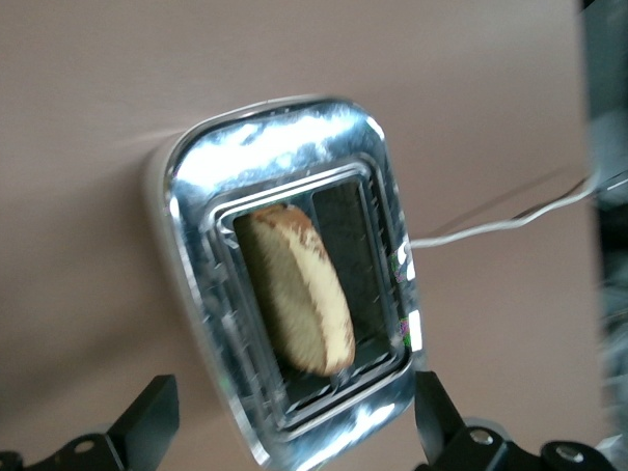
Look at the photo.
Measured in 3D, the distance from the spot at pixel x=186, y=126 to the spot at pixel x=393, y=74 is 248 mm.
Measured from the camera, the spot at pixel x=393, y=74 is 468 mm away.
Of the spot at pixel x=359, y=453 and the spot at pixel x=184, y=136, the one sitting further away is the spot at pixel x=359, y=453.
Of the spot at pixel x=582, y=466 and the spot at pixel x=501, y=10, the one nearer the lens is the spot at pixel x=582, y=466.
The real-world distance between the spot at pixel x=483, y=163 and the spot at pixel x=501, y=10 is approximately 203 mm.
